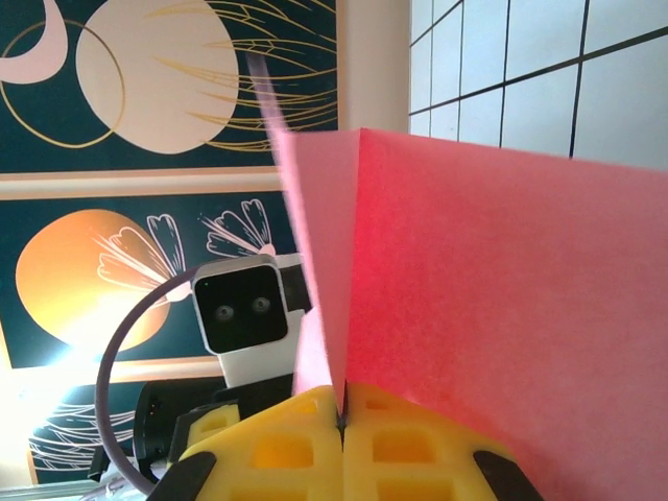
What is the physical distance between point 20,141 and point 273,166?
0.416 metres

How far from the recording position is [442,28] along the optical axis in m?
0.498

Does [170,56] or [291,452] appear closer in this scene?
[291,452]

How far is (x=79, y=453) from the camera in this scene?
2.662ft

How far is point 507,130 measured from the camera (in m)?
0.358

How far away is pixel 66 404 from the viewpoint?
0.780m

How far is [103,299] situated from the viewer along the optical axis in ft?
2.423

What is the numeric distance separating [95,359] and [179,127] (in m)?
0.455

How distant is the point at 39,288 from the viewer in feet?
2.385

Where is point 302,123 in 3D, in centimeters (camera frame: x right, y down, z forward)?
(-5.3, -22.1, 69.4)

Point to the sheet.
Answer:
(501, 292)

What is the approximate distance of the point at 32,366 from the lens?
75.8cm

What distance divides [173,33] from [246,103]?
0.500 feet

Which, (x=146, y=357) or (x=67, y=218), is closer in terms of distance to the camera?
(x=67, y=218)

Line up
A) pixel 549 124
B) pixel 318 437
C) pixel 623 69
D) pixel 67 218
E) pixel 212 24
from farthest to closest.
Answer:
pixel 67 218 > pixel 212 24 > pixel 549 124 > pixel 623 69 > pixel 318 437

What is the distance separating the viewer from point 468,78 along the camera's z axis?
432mm

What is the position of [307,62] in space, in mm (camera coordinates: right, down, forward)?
(-43, -316, 672)

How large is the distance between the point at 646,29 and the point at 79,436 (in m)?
1.004
